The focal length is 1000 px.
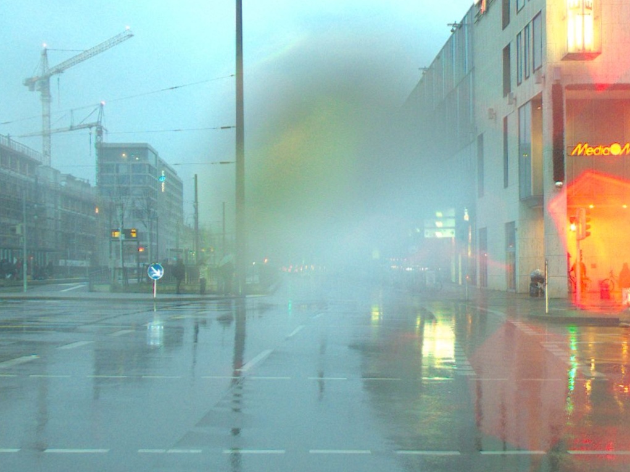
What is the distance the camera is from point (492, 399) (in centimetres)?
5585

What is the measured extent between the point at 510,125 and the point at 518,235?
7.56 metres

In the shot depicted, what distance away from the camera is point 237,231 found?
151ft

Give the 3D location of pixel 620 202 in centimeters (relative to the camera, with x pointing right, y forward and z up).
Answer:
(1504, 4841, 158)

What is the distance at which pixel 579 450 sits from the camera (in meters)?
7.85

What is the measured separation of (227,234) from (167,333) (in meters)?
4.40

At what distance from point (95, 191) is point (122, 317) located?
4759mm

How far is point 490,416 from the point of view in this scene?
55432mm

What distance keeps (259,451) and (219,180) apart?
32.1 m

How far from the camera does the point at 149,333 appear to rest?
39.4 metres

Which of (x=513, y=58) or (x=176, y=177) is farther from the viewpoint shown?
(x=513, y=58)

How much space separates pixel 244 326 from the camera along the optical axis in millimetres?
45668

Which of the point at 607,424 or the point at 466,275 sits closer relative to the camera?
the point at 607,424

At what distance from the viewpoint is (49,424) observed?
914 cm

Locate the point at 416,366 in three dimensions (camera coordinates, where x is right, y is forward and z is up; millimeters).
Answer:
(5800, 56311, -7083)

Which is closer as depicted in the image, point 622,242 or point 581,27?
point 581,27

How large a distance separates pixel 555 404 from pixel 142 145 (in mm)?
21158

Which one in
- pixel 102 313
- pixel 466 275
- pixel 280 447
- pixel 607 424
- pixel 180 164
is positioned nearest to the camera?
pixel 280 447

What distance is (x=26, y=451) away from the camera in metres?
8.04

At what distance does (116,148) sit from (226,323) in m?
9.51

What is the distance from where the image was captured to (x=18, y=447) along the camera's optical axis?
7986mm

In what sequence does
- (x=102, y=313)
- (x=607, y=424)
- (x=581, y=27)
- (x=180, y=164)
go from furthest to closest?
(x=180, y=164) > (x=102, y=313) > (x=581, y=27) > (x=607, y=424)

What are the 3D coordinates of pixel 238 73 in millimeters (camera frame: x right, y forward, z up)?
(-3509, 46178, 7103)
